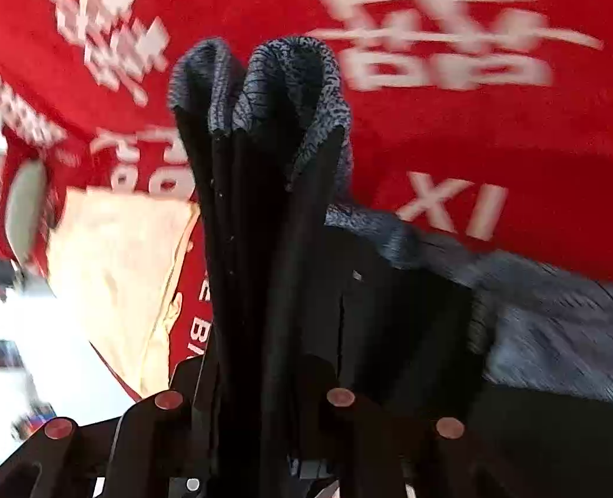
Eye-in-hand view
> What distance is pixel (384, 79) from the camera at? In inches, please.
Its depth is about 9.3 inches.
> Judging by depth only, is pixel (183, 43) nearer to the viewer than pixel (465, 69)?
No.
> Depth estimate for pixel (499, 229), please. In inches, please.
10.8 inches from the camera.
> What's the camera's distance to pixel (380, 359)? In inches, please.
Estimated at 12.4 inches.
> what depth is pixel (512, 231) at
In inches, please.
The camera is 10.5 inches from pixel (512, 231).
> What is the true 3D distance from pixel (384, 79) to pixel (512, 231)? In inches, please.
Best guess: 6.3 inches.
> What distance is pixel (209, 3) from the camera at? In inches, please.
8.9 inches, roughly.
